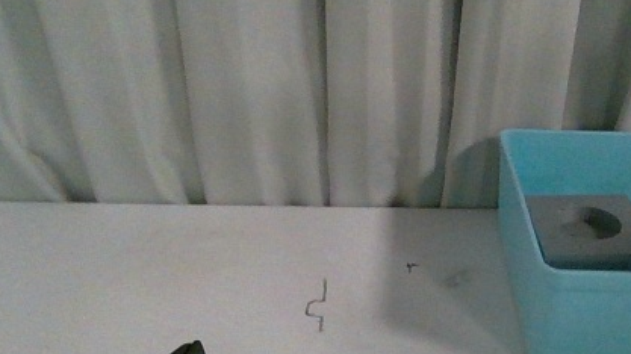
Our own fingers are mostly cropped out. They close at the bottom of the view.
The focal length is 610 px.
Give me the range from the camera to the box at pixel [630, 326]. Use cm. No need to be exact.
I'd say 41 cm.
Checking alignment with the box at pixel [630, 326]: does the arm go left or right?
Right, no doubt.
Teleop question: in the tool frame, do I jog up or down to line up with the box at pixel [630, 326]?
Move down.
